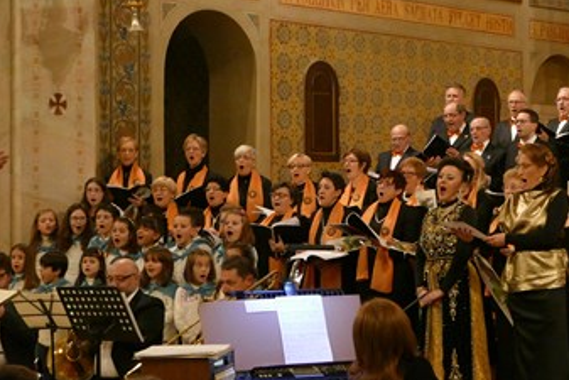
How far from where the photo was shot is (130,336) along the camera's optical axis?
7917mm

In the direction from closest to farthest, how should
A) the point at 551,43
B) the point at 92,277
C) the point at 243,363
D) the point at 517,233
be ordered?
the point at 243,363 → the point at 517,233 → the point at 92,277 → the point at 551,43

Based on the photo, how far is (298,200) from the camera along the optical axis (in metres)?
12.0

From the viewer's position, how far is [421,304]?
8.81 meters

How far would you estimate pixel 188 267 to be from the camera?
9.17m

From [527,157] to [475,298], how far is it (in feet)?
3.65

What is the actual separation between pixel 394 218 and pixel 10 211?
13.9 ft

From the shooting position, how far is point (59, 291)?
7.85 meters

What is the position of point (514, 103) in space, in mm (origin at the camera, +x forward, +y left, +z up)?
(12496, -2072, 777)

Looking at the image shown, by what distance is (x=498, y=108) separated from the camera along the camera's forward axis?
19553mm

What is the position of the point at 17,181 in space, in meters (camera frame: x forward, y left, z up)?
(12.77, 2.42, 0.08)

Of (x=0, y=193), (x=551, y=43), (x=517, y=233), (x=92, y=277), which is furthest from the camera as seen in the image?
(x=551, y=43)

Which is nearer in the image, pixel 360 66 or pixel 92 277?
pixel 92 277

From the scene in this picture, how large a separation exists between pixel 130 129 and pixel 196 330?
6796 millimetres

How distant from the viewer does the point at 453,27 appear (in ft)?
61.6

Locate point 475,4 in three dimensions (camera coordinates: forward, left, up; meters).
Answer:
(19.09, -2.63, 2.56)

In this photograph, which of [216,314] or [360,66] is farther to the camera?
[360,66]

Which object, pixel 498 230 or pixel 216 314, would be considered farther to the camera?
pixel 498 230

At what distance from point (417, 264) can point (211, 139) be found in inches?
318

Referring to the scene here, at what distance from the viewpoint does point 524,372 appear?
8233mm

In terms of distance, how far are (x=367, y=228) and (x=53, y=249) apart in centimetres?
345

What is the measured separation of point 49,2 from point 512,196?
6.15 m

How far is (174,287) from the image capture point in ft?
30.0
